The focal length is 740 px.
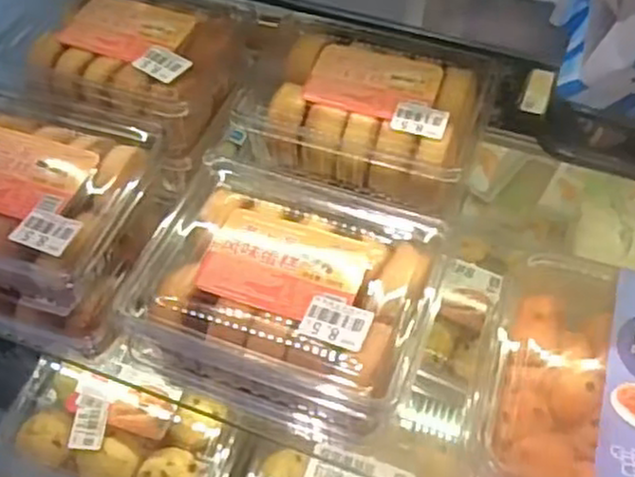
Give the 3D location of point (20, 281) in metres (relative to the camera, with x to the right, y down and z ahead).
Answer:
(-0.203, 0.030, 0.503)

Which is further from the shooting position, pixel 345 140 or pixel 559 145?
pixel 559 145

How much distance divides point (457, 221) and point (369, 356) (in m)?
0.60

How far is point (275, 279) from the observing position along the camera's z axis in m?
0.47

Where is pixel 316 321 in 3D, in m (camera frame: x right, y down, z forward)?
(-0.001, 0.050, 0.446)

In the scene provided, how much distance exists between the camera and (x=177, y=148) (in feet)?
2.01

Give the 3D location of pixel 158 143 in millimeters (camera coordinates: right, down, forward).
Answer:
(-115, -68, 532)

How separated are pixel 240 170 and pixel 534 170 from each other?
62.9 centimetres

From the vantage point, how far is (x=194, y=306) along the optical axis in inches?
17.81

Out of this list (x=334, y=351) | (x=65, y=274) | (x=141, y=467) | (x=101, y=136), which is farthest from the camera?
(x=141, y=467)

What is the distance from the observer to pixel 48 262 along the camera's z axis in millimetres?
481

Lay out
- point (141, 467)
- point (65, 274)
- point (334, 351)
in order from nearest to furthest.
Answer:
1. point (334, 351)
2. point (65, 274)
3. point (141, 467)

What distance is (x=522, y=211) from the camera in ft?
3.42

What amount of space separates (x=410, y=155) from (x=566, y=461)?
234 millimetres

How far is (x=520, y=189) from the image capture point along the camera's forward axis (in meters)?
1.04

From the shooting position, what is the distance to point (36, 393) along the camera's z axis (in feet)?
2.40

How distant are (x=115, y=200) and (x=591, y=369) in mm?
324

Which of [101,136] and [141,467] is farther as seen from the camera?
[141,467]

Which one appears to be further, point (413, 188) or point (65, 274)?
point (413, 188)

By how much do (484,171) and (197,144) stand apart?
0.48 metres

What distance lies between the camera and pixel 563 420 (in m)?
0.44

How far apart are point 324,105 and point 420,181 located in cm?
9.3

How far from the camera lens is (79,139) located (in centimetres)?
53.1
